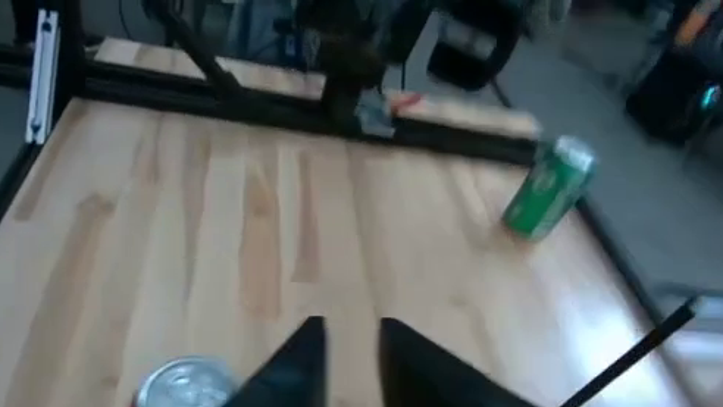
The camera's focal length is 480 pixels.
(1) How far should the jaws open to grab the green can at <560, 175>? No need to be exact.
Solution: 6 cm
(2) Sanity check: how long is the green can at <560, 175> really? No need to be exact.
Solution: 13 cm
(3) Guess how far the green can at <560, 175> is from the lens. No need to be exact.
Solution: 55 cm
